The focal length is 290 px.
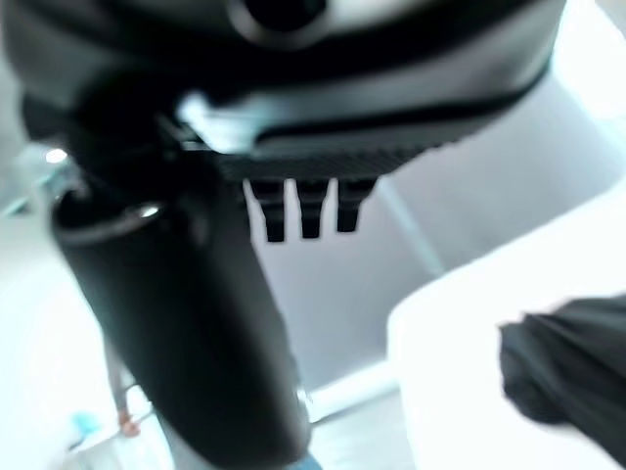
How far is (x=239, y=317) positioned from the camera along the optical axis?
6.5cm

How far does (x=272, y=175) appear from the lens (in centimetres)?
7.1

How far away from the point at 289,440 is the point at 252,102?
8.1 cm

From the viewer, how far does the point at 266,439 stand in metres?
0.075

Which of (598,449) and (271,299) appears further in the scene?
(598,449)

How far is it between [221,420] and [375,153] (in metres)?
0.071

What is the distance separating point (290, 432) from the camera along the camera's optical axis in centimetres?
7.9

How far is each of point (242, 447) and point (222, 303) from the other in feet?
0.133

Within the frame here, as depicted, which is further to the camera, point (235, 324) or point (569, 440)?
point (569, 440)

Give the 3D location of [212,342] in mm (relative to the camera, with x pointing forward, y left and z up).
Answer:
(62, 21, -21)

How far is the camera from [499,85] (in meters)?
0.048

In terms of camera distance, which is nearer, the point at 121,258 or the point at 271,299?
the point at 121,258

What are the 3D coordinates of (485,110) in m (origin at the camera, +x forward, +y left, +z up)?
(0.051, -0.030, 0.023)

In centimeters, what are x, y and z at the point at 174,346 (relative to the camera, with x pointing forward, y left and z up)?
(6.2, 2.9, -2.1)

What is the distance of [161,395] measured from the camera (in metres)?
0.067

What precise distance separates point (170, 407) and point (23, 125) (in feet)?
0.211

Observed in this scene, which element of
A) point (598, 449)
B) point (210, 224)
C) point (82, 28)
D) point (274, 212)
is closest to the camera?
point (82, 28)

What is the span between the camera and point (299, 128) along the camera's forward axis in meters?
0.052

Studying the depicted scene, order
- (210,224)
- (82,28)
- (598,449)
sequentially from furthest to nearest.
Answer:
(598,449) > (210,224) > (82,28)

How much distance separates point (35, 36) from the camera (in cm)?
4.0

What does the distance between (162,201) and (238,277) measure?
2.2 cm

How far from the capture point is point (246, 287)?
6.7 cm
